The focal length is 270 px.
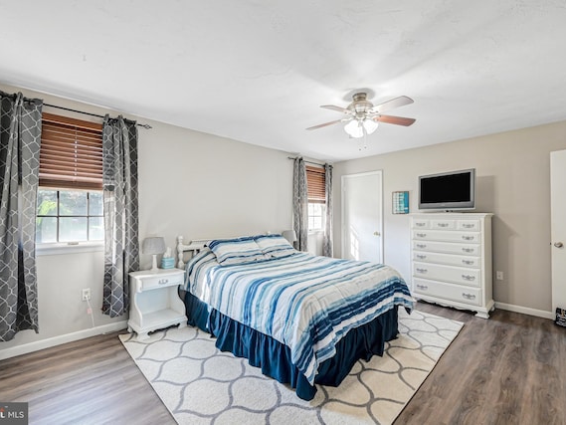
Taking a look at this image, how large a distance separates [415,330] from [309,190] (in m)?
3.11

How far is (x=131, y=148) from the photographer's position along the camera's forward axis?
121 inches

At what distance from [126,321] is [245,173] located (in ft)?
8.43

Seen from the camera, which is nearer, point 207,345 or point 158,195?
point 207,345

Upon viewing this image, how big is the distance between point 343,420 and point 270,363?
27.0 inches

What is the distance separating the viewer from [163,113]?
3.14 m

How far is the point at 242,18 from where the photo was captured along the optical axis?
162 centimetres

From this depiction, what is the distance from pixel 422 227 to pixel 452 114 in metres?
1.63

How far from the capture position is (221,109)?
9.88 feet

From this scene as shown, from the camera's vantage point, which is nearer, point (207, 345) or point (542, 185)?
point (207, 345)

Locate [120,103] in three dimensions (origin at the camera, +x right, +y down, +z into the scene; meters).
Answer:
(-1.74, -1.17, 2.84)

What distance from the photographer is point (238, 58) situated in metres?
2.03

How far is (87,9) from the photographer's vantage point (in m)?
1.53

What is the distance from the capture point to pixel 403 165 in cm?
480

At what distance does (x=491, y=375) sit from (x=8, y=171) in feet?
14.8

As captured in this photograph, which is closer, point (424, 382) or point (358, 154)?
point (424, 382)

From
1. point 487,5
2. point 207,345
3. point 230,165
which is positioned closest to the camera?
point 487,5

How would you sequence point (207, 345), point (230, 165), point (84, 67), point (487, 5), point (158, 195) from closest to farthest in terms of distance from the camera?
point (487, 5) → point (84, 67) → point (207, 345) → point (158, 195) → point (230, 165)

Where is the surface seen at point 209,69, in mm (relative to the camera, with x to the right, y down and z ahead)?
(-604, -1169, 2182)

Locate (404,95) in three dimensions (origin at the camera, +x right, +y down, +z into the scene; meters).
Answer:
(1.17, -1.13, 2.62)

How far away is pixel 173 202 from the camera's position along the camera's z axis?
11.4 ft

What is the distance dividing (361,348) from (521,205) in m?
3.10

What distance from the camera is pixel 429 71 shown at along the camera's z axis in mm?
2214
